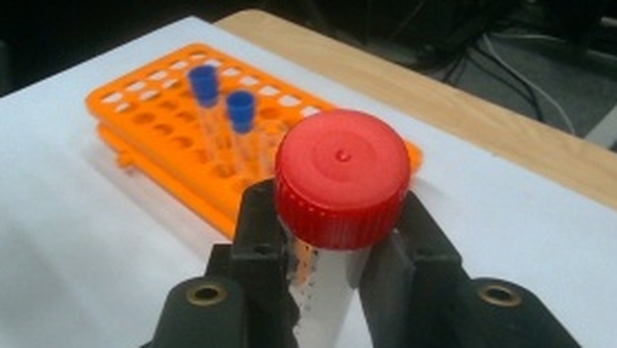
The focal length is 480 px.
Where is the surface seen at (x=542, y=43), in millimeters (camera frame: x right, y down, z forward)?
(863, -483, 1861)

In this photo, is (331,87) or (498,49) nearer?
(331,87)

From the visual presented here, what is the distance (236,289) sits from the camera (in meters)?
0.066

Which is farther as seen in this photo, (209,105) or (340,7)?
(340,7)

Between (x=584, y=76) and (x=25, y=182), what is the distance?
1779 mm

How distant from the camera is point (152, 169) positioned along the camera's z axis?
353mm

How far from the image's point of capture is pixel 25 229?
1.101 feet

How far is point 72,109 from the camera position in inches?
17.68

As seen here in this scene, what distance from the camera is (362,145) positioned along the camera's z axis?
0.068 m

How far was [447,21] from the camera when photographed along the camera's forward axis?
159.4cm

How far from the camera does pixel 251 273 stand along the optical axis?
6.8 centimetres

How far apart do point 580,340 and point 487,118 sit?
241mm

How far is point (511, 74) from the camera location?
1.702m

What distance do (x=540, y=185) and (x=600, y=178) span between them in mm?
74

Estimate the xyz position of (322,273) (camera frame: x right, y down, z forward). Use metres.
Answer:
(0.002, 0.017, 0.082)

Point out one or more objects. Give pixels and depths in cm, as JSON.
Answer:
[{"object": "red-capped tube", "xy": [336, 251], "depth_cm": 7.1}]

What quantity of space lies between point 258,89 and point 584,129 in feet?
4.529

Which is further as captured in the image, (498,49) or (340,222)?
(498,49)
